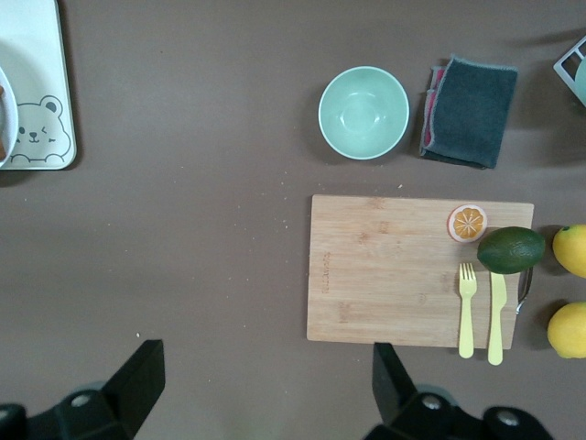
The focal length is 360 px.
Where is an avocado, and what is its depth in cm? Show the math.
Pixel: (509, 249)
Edge pixels: (511, 226), (511, 273)
Span in pixels = 273 − 226 = 47 px
Real span ≈ 6.4 cm
Distance from the camera = focal length × real span ÷ span in pixels = 360 × 6.4 ÷ 47 = 49.0 cm
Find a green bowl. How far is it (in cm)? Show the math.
Pixel: (363, 114)
Edge pixels: (363, 66), (363, 159)
Span in pixels = 159 − 66 = 93 px
Real span ≈ 12.0 cm
Distance from the camera = focal length × real span ÷ span in pixels = 360 × 12.0 ÷ 93 = 46.5 cm
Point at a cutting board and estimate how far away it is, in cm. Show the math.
Pixel: (385, 257)
Edge pixels: (417, 345), (422, 199)
Span in pixels = √((422 − 417)² + (345 − 199)²) = 146 px
Real span ≈ 23.6 cm
Distance from the camera = focal length × real span ÷ span in pixels = 360 × 23.6 ÷ 146 = 58.2 cm
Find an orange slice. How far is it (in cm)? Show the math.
Pixel: (469, 220)
Edge pixels: (448, 223), (486, 223)
Span in pixels = 486 − 448 = 38 px
Real span ≈ 5.6 cm
Distance from the camera = focal length × real span ÷ span in pixels = 360 × 5.6 ÷ 38 = 53.1 cm
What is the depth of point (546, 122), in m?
0.510
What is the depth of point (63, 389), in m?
0.636
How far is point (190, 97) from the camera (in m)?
0.531
